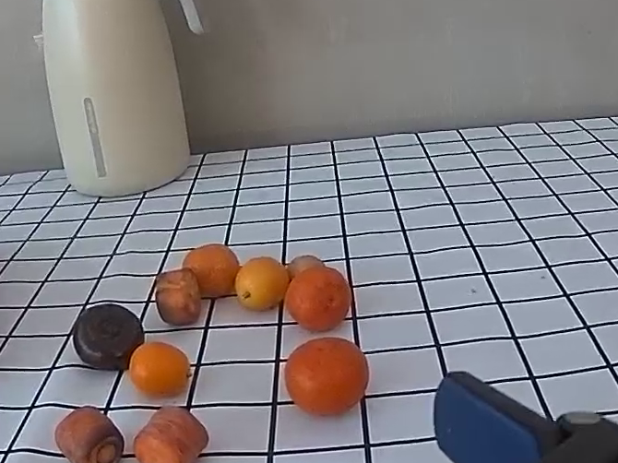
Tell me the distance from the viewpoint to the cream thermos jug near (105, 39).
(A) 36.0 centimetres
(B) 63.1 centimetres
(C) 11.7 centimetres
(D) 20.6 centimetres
B
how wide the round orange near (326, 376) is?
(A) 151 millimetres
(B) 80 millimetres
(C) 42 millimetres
C
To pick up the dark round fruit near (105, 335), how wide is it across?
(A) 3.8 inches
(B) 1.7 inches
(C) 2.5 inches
B
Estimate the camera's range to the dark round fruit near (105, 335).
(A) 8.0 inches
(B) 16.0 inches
B
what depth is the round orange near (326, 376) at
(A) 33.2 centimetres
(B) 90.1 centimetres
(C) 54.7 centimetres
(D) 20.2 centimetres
A
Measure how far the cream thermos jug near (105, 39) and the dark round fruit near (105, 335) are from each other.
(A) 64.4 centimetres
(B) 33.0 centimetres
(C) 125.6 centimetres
B
